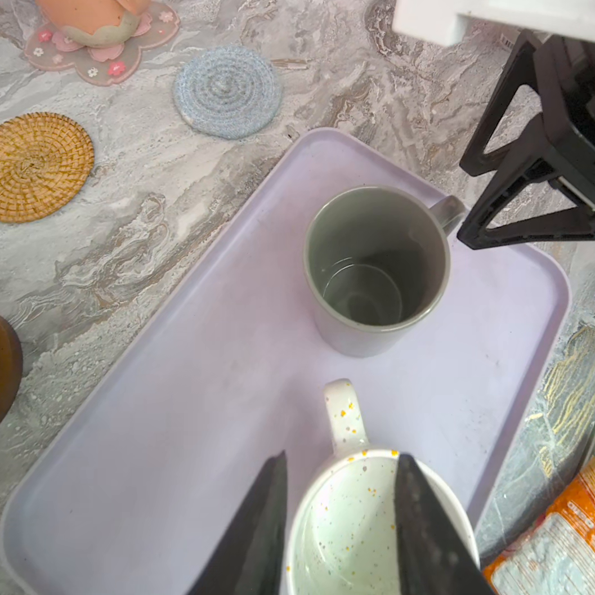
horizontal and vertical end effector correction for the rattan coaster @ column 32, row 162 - Left by 0.280 m / up by 0.006 m.
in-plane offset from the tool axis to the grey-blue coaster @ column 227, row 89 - Left by 0.113 m / up by 0.058 m.
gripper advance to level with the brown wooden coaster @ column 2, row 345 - 0.163 m.
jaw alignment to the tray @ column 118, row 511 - Left by 0.151 m / down by 0.172 m.
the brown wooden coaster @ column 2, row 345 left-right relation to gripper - Left.
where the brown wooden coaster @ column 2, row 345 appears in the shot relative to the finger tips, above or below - Above.
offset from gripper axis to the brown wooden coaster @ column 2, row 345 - Left by 0.254 m / down by 0.094 m.
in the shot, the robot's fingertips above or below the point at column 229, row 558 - Above.
